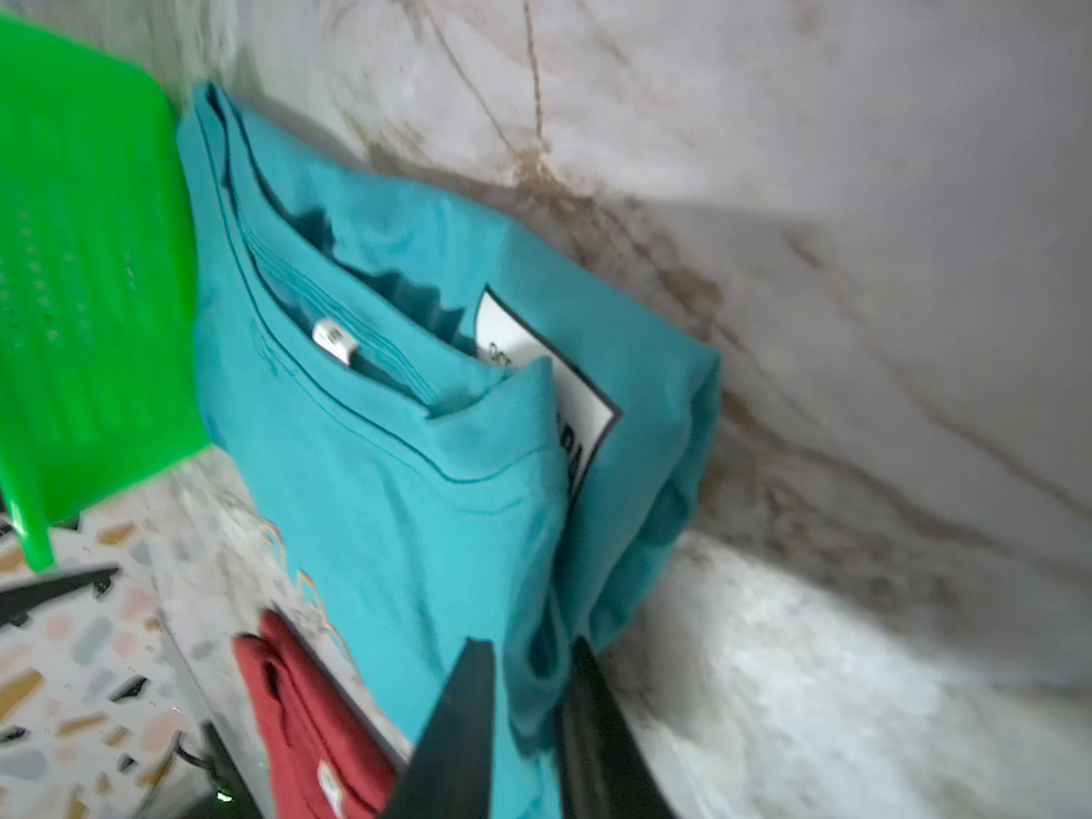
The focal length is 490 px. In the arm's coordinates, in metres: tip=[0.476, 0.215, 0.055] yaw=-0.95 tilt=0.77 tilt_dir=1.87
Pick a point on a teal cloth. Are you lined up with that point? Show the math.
Teal cloth: at (472, 476)
Going straight down, the gripper lands at: (596, 606)
Gap right in the picture ≈ -0.033 m
Gap up in the picture ≈ 0.022 m
Picture right, in the arm's axes = (cos(yaw), sin(yaw)) = (cos(-0.95), sin(-0.95)) = (0.582, -0.813)
Picture up, in the arm's axes = (-sin(yaw), cos(yaw)) = (0.813, 0.582)
Move = gap right × picture right + gap up × picture up = -0.033 × (0.582, -0.813) + 0.022 × (0.813, 0.582) = (-0.001, 0.040) m
Target = tip + move = (0.476, 0.215) + (-0.001, 0.040) = (0.475, 0.255) m
Distance to move = √((-0.001)² + 0.040²) = 0.040 m
Lined up (within 0.02 m)? 0.040 ≥ 0.02, so no
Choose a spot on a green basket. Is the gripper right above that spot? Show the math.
Green basket: at (31, 128)
Going straight down, the gripper lands at: (596, 606)
Gap right in the picture ≈ -0.238 m
Gap up in the picture ≈ 0.118 m
Picture right, in the arm's axes = (cos(yaw), sin(yaw)) = (cos(-0.95), sin(-0.95)) = (0.582, -0.813)
Picture up, in the arm's axes = (-sin(yaw), cos(yaw)) = (0.813, 0.582)
Move = gap right × picture right + gap up × picture up = -0.238 × (0.582, -0.813) + 0.118 × (0.813, 0.582) = (-0.043, 0.262) m
Target = tip + move = (0.476, 0.215) + (-0.043, 0.262) = (0.433, 0.477) m
Distance to move = √((-0.043)² + 0.262²) = 0.266 m
Lined up (within 0.02 m)? 0.266 ≥ 0.02, so no
